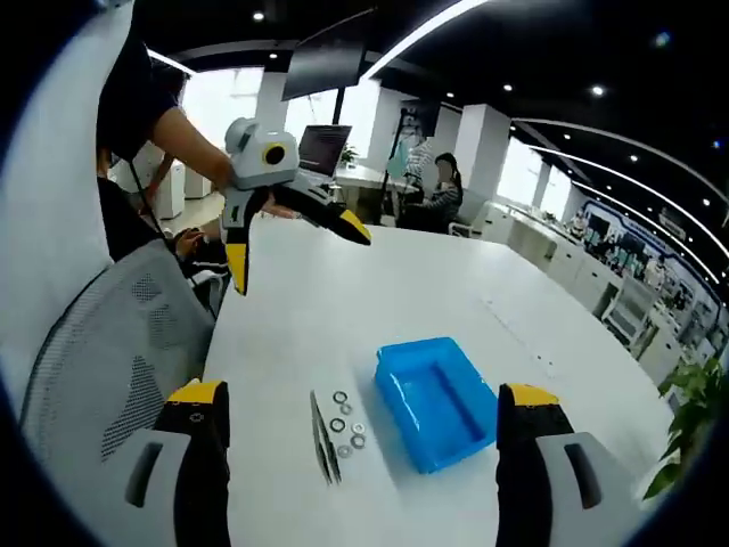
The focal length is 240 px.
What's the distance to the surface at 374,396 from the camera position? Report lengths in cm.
28.3 cm, roughly.
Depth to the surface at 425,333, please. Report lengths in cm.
Depth: 41.3 cm.
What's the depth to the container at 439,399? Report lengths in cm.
The camera is 28.8 cm from the container at 439,399.
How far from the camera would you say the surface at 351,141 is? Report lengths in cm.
392.0 cm or so.
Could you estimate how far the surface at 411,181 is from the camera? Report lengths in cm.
Approximately 235.1 cm.
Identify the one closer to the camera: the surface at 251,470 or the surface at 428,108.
Should be the surface at 251,470.
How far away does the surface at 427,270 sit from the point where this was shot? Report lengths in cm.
Maybe 64.3 cm.
